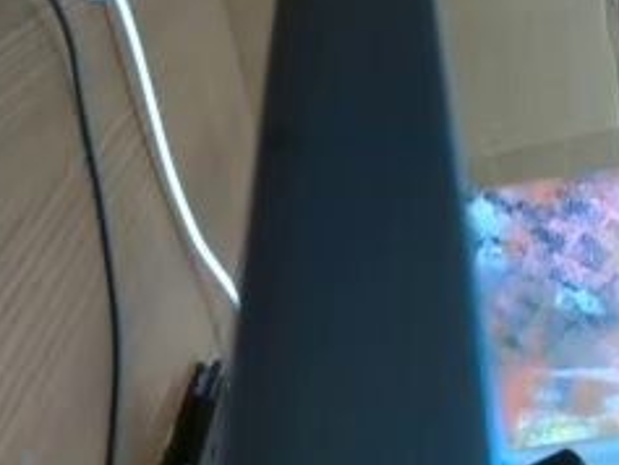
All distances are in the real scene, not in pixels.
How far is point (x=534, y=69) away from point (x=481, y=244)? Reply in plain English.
~0.236m
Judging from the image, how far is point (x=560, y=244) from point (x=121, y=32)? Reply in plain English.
I get 0.667m.
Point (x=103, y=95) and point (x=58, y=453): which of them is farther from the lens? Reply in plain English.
It's point (x=103, y=95).
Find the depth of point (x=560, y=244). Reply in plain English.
It's 1.068m away.
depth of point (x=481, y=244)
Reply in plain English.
Somewhere near 1.076m.
